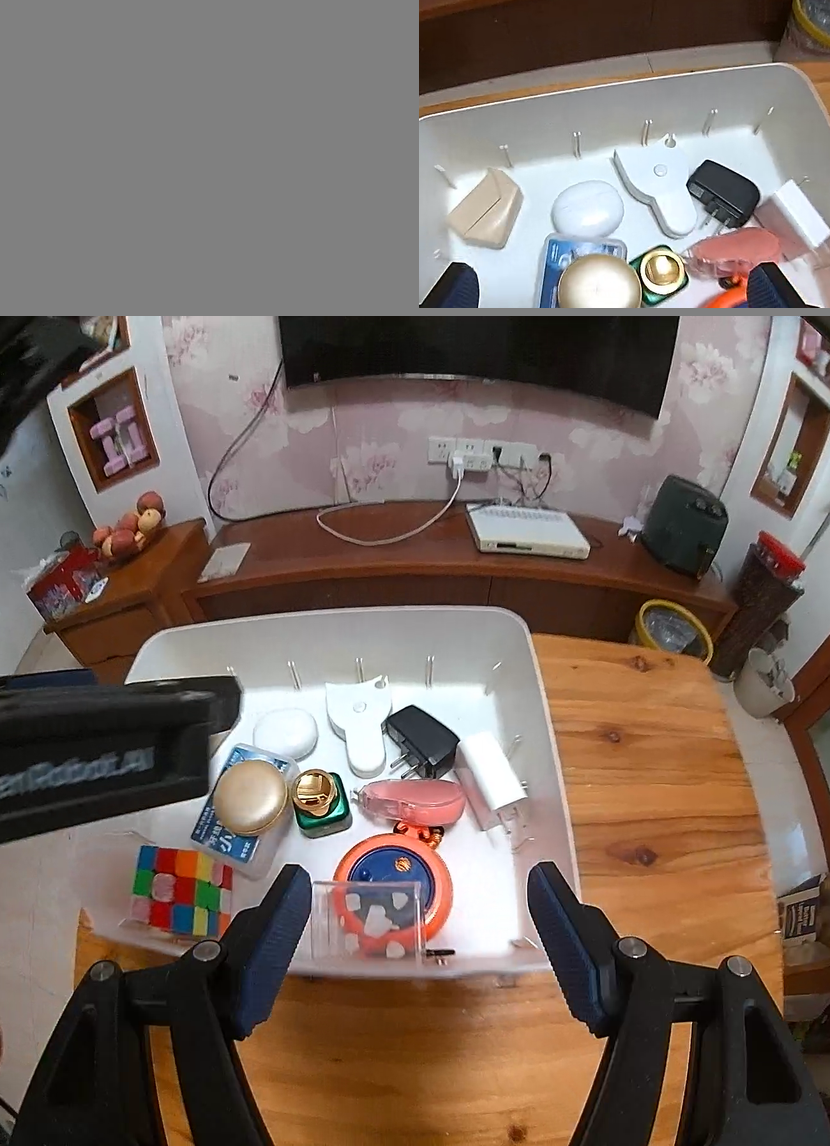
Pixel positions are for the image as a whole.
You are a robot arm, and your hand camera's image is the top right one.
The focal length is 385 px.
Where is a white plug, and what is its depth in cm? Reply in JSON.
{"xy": [795, 225], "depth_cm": 26.2}
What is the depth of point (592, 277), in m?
0.236
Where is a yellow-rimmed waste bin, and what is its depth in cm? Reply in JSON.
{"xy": [824, 22], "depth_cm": 100.7}
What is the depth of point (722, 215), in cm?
29.8
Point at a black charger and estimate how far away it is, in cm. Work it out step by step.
Pixel: (724, 193)
Endpoints: (693, 172), (753, 214)
Size in the image = sqrt((753 - 693)^2 + (214 - 172)^2) = 73 px
True size ≈ 5.9 cm
Distance from the camera = focal length * true size / size in the image = 385 * 5.9 / 73 = 31.1 cm
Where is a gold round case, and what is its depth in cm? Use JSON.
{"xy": [599, 291], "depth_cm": 23.2}
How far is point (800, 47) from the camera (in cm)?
103.6
